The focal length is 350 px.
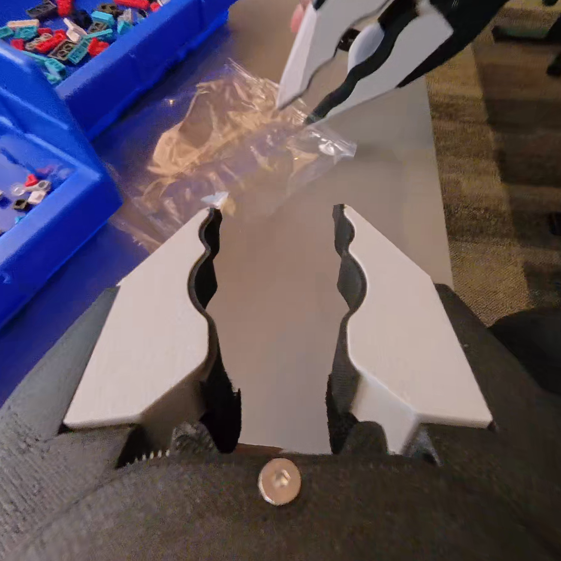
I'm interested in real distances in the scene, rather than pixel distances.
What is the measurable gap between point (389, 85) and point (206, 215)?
0.16 m

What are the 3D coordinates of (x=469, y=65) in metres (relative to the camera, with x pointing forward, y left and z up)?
(1.405, -0.813, 0.939)

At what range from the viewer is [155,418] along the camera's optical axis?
0.07 m

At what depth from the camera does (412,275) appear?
0.316 ft

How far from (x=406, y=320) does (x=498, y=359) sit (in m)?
0.02

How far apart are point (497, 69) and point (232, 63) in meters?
1.65

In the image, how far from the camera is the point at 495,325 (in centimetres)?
28.4

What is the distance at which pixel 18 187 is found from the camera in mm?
215

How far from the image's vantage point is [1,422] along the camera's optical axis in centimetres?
6.5

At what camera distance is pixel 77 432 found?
0.209ft

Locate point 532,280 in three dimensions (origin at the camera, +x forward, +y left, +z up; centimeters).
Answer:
(105.2, -76.0, 1.3)

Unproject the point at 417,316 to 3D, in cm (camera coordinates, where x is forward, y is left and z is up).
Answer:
(8.5, -3.3, -0.8)

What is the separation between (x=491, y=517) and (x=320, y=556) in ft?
0.08

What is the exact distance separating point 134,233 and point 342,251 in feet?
0.48

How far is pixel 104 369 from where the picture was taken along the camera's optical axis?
0.07m

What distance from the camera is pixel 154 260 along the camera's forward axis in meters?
0.10

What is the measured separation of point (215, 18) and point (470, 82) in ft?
4.99

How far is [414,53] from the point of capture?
0.621 ft
